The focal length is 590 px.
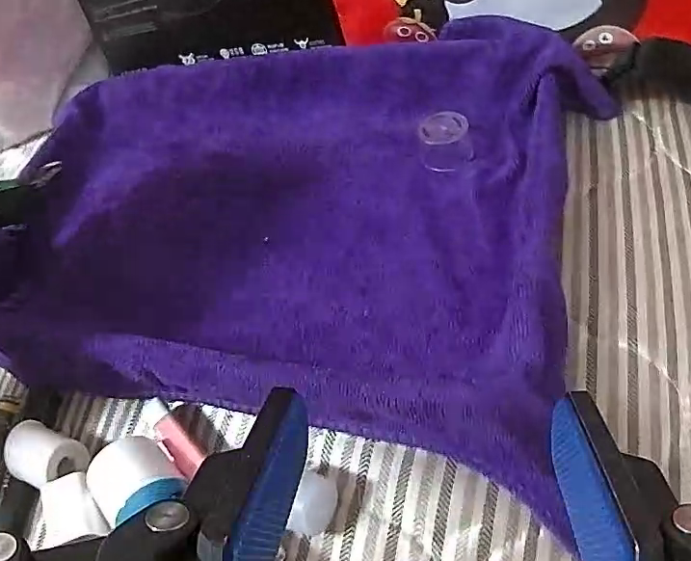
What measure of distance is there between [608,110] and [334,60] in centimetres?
15.9

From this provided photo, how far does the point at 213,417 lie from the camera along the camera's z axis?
0.24 meters

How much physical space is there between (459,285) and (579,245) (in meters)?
0.06

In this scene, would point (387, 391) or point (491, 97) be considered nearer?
point (387, 391)

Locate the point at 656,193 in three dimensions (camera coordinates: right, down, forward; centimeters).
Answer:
(14.6, -4.1, 25.0)

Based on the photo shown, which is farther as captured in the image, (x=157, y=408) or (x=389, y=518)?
(x=157, y=408)

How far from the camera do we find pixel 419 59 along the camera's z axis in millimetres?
310

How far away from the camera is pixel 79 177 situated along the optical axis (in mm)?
382

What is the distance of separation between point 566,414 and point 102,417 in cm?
22.6

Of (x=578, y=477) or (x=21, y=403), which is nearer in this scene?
(x=578, y=477)

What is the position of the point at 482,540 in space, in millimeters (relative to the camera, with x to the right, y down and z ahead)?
(44, 88, 183)

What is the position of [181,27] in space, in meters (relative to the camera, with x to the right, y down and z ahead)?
(-0.126, -0.183, 0.397)

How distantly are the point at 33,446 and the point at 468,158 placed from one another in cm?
24.8

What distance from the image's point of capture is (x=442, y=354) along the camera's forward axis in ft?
0.75

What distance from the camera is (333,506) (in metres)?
0.20

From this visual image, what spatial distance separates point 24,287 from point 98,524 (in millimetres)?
188

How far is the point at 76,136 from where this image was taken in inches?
15.18

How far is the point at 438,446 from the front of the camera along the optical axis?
0.20 metres

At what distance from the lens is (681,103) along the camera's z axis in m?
0.28

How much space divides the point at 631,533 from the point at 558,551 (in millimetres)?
118

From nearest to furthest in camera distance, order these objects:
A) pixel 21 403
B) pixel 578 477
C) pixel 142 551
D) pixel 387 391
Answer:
pixel 142 551 < pixel 578 477 < pixel 387 391 < pixel 21 403

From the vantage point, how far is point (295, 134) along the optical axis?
342mm

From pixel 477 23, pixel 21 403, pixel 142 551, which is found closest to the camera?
pixel 142 551
